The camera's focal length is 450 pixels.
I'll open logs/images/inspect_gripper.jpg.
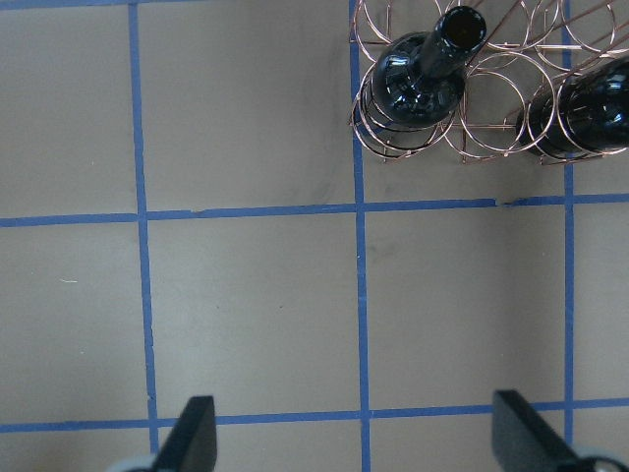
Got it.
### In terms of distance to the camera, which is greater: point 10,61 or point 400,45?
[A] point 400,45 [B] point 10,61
B

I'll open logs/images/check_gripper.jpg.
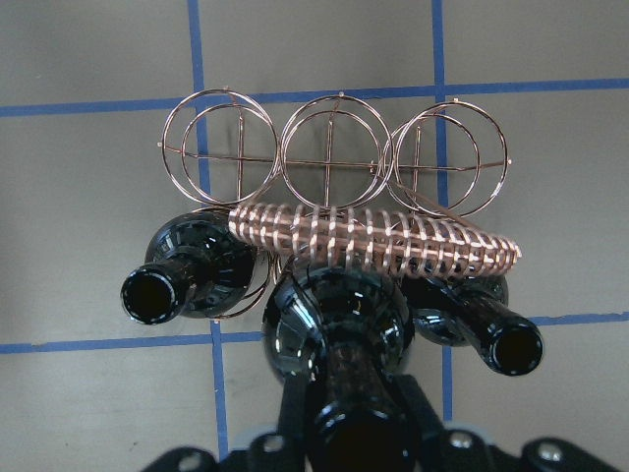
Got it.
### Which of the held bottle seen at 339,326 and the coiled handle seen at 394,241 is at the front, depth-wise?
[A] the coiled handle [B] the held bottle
A

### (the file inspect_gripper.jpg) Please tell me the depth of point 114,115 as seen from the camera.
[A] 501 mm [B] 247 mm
A

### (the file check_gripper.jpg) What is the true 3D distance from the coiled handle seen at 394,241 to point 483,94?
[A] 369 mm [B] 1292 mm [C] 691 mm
A

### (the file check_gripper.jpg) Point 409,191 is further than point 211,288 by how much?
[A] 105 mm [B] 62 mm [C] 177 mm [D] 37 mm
C

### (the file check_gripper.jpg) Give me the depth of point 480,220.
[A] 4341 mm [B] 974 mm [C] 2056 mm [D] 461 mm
D

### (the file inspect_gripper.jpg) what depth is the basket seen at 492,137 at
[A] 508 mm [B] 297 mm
A

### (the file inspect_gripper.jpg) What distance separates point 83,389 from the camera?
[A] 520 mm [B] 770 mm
A

